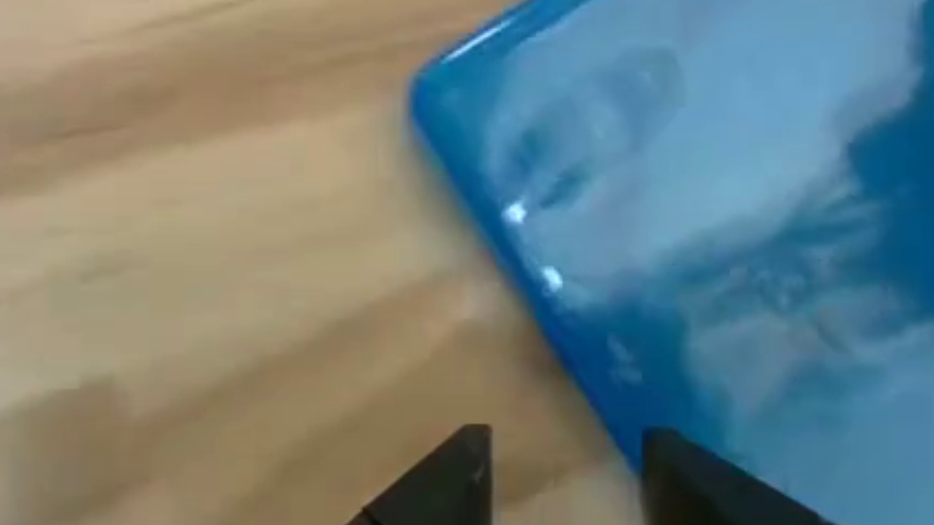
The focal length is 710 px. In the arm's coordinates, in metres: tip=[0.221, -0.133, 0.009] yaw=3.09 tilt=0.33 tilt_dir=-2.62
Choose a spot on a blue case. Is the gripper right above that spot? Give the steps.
Blue case: pixel (820, 148)
Where the gripper would land: (545, 434)
Error right in the picture ≈ 0.048 m
Error up in the picture ≈ 0.049 m
Picture right, in the arm's axes = (cos(yaw), sin(yaw)) = (cos(3.09), sin(3.09)) = (-0.999, 0.052)
Picture up, in the arm's axes = (-sin(yaw), cos(yaw)) = (-0.052, -0.999)
Move = error right × picture right + error up × picture up = 0.048 × (-0.999, 0.052) + 0.049 × (-0.052, -0.999) = (-0.051, -0.046) m
New position = tip + move = (0.221, -0.133) + (-0.051, -0.046) = (0.170, -0.179) m
Length of the move = √((-0.051)² + (-0.046)²) = 0.069 m
Lined up (within 0.02 m)? 0.069 ≥ 0.02, so no
